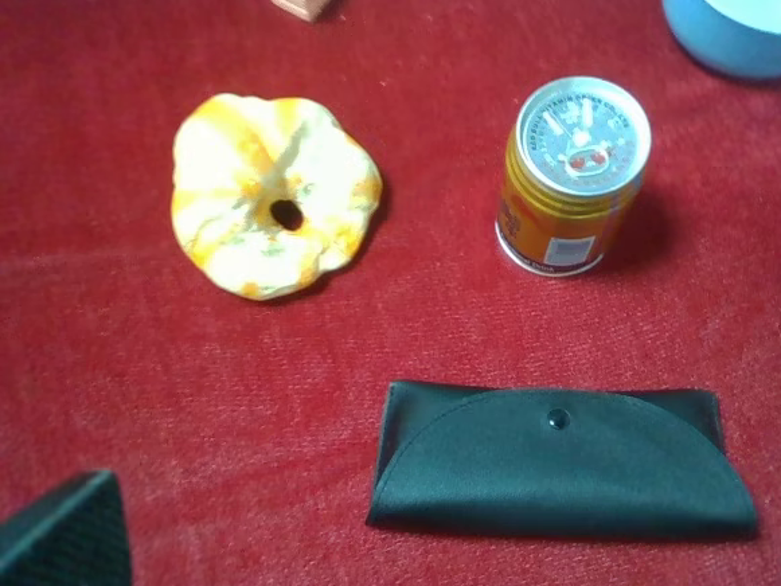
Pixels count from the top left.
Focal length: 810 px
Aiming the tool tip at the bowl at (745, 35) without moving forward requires 15.8 cm to the right and 4.6 cm up.
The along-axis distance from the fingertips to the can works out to 25.6 cm.
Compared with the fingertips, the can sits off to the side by 6.0 cm to the right.
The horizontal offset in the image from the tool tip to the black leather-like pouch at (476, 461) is 1.5 cm to the right.
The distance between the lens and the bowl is 42.7 cm.
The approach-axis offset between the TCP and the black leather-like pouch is 20.7 cm.
